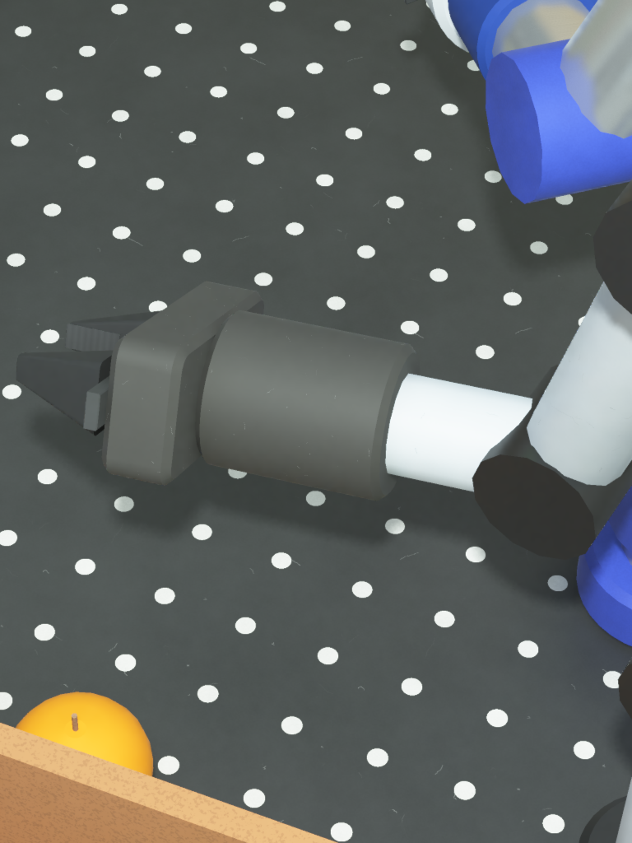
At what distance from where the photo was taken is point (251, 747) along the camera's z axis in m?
1.063

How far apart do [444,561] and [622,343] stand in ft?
1.193

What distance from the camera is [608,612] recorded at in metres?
1.096

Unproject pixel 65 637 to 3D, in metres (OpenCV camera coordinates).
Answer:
(-0.118, 0.102, 1.100)

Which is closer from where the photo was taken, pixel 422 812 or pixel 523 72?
pixel 523 72

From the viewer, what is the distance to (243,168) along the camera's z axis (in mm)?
1312

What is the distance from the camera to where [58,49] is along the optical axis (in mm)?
1373

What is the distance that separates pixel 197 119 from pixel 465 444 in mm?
468

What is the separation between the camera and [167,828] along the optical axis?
35.80 inches

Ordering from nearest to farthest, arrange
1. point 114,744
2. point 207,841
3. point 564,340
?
point 207,841, point 114,744, point 564,340

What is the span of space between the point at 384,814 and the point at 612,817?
4.10 inches

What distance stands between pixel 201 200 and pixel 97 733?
393 mm

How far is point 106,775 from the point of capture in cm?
91.2

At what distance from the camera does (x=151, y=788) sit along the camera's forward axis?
908 millimetres

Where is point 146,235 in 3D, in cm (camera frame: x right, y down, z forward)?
(-9.2, -10.1, 127.5)

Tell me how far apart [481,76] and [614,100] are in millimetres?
436

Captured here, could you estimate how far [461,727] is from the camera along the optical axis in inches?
42.25

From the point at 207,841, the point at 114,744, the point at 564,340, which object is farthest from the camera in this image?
the point at 564,340

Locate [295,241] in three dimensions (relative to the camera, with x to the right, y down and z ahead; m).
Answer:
(-0.011, -0.098, 1.275)

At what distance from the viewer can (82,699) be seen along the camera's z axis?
3.318ft

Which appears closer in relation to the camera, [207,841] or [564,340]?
[207,841]

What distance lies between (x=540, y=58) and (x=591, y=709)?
309 mm
